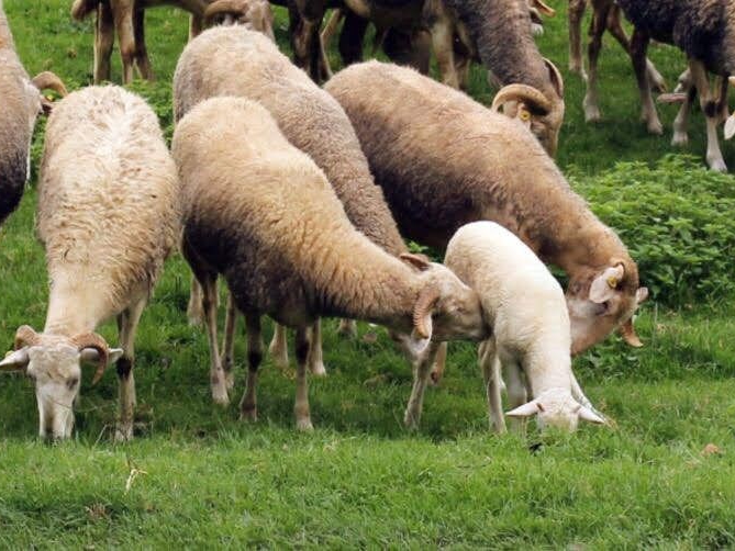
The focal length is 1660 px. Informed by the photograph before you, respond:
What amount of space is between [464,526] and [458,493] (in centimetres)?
27

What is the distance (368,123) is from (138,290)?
8.38 ft

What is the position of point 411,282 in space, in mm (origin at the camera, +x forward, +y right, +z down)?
(9321, 246, 40)

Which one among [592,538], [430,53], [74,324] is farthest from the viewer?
[430,53]

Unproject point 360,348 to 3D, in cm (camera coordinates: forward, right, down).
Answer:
(1147, -5, 50)

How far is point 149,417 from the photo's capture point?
9.98 m

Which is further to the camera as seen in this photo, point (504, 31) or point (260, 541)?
point (504, 31)

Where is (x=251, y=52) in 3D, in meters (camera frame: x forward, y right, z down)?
(11.73, -0.82, -1.58)

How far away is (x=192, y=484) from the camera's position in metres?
8.16

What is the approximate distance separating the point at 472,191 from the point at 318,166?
1.09 meters

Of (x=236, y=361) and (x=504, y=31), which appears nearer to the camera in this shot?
(x=236, y=361)

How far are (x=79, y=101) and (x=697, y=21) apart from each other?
656 centimetres

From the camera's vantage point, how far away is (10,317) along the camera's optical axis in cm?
1144

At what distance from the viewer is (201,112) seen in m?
10.6

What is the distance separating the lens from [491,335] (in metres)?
9.66

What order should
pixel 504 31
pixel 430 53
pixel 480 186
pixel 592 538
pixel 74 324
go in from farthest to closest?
pixel 430 53, pixel 504 31, pixel 480 186, pixel 74 324, pixel 592 538

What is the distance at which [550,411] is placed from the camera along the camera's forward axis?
8.75 meters

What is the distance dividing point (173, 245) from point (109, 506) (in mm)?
2529

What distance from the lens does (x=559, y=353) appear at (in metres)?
9.13

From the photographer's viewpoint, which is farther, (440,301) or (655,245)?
(655,245)

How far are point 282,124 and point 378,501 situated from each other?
12.1 feet

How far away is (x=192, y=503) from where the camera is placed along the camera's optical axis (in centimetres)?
796

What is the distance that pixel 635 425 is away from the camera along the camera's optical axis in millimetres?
9564
